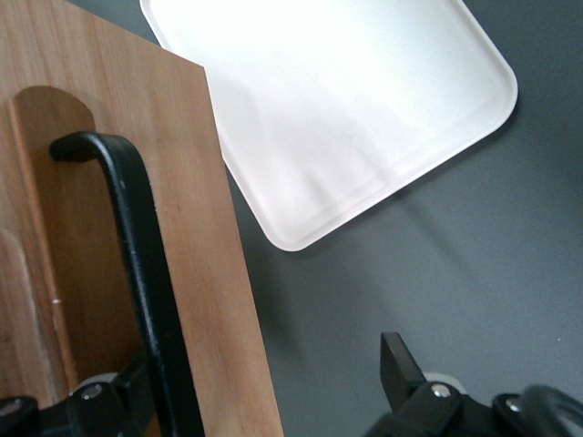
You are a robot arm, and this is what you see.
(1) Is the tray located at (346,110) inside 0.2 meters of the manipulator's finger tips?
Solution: no
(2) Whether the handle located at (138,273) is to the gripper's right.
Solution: no
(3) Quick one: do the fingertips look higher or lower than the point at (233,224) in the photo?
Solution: lower
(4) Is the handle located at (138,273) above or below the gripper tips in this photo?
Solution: above
